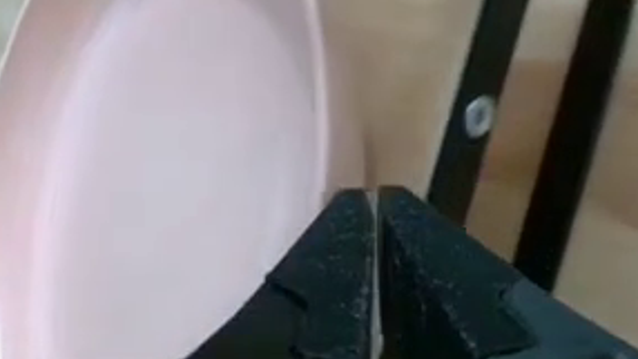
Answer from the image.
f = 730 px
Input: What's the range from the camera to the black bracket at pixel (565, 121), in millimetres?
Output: 159
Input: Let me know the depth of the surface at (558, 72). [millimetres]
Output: 160
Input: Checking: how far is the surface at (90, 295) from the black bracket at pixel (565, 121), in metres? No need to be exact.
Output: 0.16
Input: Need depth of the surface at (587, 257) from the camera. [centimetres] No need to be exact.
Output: 15
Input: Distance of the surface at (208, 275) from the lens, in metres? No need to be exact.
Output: 0.20
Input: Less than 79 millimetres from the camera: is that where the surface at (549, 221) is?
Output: nope
